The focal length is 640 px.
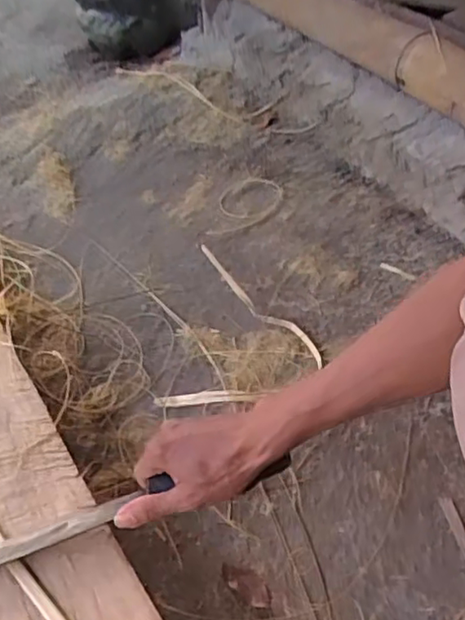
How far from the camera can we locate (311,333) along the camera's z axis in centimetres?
81.1

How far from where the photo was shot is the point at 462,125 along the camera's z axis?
86.7 cm

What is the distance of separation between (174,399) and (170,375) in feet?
0.14

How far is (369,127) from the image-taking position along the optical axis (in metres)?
1.01

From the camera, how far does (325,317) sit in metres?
0.83

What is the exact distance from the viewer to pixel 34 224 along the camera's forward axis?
1016 millimetres

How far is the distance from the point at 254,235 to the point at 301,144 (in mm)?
239

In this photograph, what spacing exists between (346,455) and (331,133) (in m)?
0.61

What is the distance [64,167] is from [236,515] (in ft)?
2.19

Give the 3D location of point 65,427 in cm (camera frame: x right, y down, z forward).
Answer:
(-19.1, 13.5, 73.7)

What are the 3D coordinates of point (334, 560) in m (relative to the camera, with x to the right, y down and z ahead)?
(0.098, 0.242, 0.602)

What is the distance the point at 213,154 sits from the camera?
1100mm

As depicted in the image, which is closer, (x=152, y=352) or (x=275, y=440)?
(x=275, y=440)

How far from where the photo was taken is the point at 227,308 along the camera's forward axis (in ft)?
2.79

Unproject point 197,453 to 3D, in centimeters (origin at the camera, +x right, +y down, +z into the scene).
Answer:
(-2.8, 11.7, 51.4)

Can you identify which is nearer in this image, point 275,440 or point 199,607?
point 275,440

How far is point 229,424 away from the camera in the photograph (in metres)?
0.52

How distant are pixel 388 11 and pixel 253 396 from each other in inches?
25.26

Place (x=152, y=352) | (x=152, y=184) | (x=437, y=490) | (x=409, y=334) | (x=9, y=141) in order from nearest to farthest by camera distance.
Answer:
1. (x=409, y=334)
2. (x=437, y=490)
3. (x=152, y=352)
4. (x=152, y=184)
5. (x=9, y=141)

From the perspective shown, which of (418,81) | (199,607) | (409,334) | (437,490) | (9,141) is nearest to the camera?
(409,334)

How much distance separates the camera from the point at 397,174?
3.230 ft

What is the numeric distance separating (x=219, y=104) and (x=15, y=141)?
1.231ft

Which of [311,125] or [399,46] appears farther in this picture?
[311,125]
